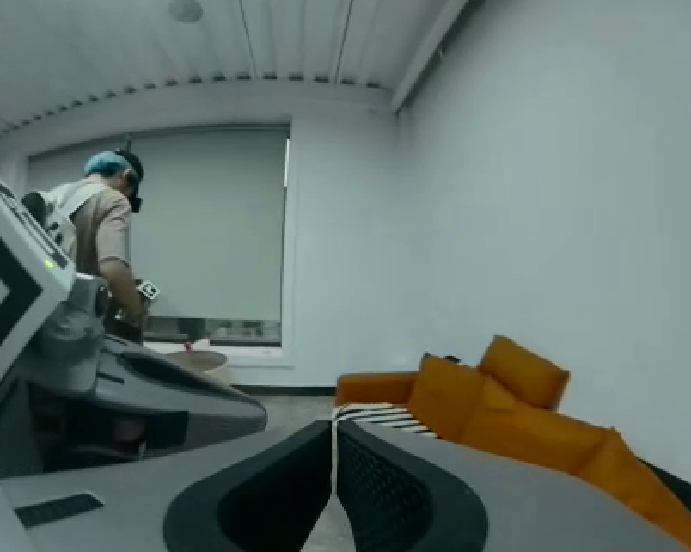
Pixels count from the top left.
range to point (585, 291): 67.2 centimeters
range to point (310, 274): 217.8 centimeters
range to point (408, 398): 136.2 centimeters
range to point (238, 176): 218.4 centimeters
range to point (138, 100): 183.0 centimeters
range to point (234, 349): 220.3 centimeters
